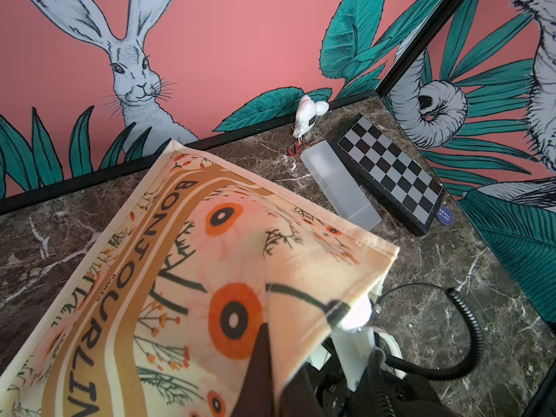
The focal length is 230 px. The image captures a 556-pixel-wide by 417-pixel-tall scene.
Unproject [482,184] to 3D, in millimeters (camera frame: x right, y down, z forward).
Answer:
(532, -59, 613)

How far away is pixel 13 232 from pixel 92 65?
0.887 feet

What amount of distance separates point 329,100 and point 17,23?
60.1 centimetres

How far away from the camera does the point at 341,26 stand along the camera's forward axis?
1.470 ft

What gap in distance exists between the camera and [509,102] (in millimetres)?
512

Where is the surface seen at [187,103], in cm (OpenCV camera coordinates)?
(-16.2, -17.6, 41.1)

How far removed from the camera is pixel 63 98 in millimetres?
301

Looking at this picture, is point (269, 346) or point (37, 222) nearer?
point (269, 346)

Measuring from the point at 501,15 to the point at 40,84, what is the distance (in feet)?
2.648

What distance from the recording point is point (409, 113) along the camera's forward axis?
70.1cm

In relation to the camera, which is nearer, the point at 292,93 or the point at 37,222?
the point at 37,222

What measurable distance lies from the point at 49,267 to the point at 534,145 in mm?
931

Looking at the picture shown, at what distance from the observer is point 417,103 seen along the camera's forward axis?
67.2 centimetres

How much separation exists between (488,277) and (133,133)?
0.807 metres

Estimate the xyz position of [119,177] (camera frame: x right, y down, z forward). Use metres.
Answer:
(-0.299, -0.056, 0.433)

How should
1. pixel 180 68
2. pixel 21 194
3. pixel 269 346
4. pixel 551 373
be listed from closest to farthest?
pixel 269 346 → pixel 180 68 → pixel 21 194 → pixel 551 373

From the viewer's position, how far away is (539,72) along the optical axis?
1.512ft

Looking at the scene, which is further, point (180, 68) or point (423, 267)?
point (423, 267)

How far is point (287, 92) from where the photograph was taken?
533 mm

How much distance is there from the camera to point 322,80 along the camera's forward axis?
1.840 ft

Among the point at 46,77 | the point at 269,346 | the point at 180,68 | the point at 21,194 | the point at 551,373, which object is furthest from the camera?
the point at 551,373

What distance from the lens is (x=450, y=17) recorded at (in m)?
0.540

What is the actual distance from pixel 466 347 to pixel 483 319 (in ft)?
0.265
